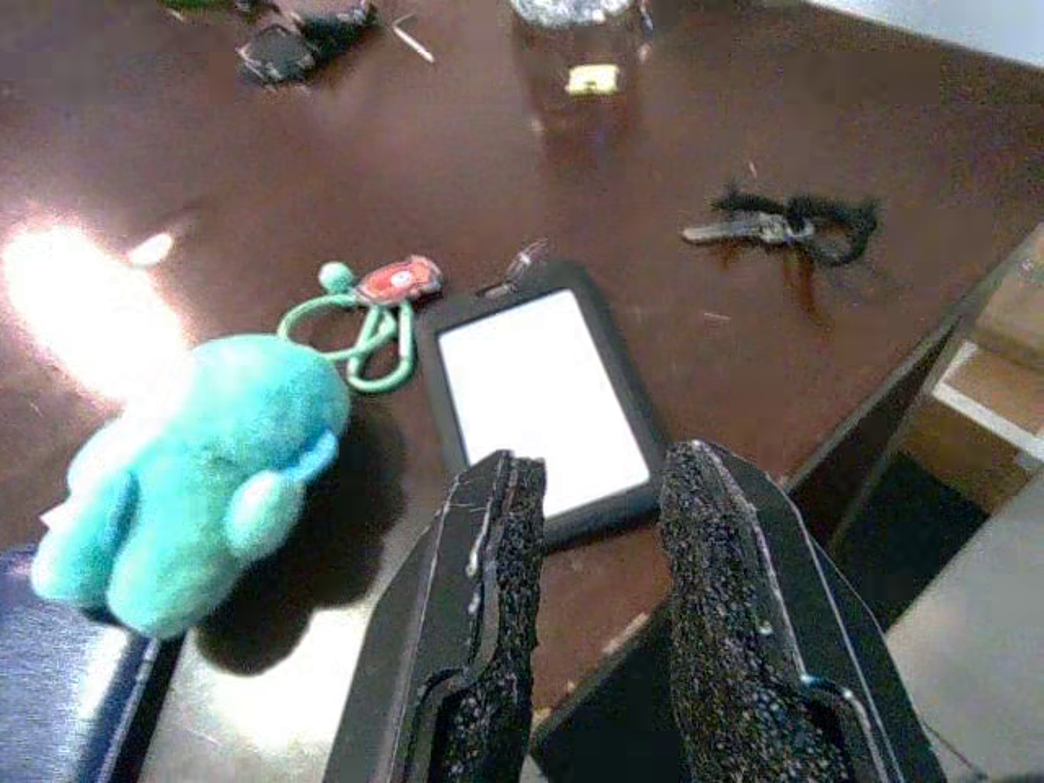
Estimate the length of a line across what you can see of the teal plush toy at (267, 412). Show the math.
True size ≈ 15.6 cm
Edge pixels: (70, 603), (426, 259)
Size in pixels = √((426 − 70)² + (603 − 259)²) = 495 px
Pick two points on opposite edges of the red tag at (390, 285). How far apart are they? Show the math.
True size ≈ 3.0 cm
Edge pixels: (360, 296), (437, 269)
Size in pixels = √((437 − 360)² + (296 − 269)²) = 82 px
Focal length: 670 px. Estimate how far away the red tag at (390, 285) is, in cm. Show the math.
Distance from the camera = focal length × true size ÷ size in pixels = 670 × 3.0 ÷ 82 = 24.5 cm
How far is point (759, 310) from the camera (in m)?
0.224
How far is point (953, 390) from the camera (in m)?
0.788
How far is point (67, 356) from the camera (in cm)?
25.9
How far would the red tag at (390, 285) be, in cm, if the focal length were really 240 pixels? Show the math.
Distance from the camera = focal length × true size ÷ size in pixels = 240 × 3.0 ÷ 82 = 8.8 cm
